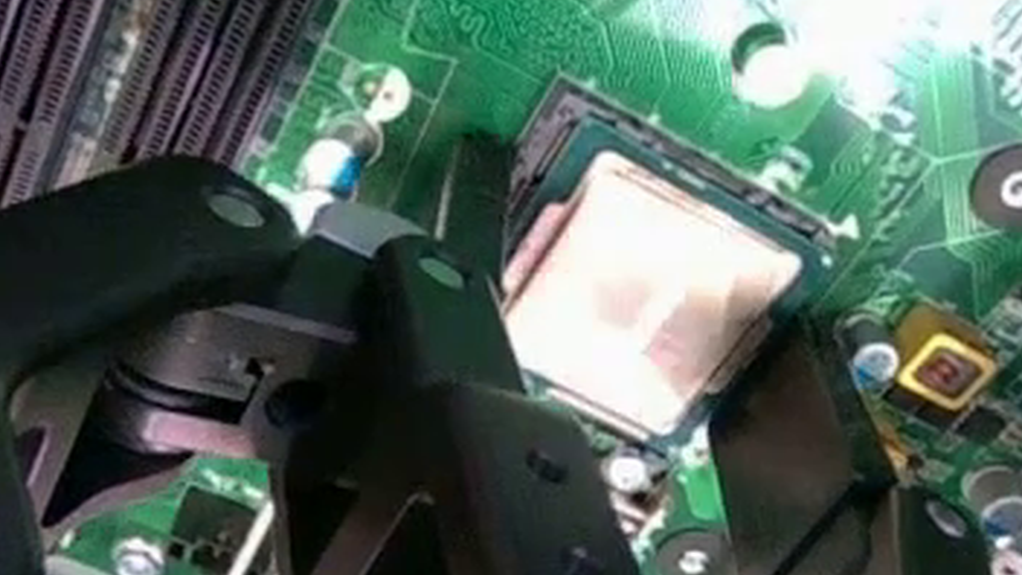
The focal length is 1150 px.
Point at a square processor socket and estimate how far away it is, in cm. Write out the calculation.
Location: (646, 291)
Opposite edges: (526, 230), (741, 362)
Size in the image = sqrt((741 - 526)^2 + (362 - 230)^2) = 252 px
Real size ≈ 3.4 cm
Depth = focal length * real size / size in the image = 1150 * 3.4 / 252 = 15.5 cm
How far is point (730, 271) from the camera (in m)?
0.148
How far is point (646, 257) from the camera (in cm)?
14.7
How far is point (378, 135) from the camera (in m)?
0.144
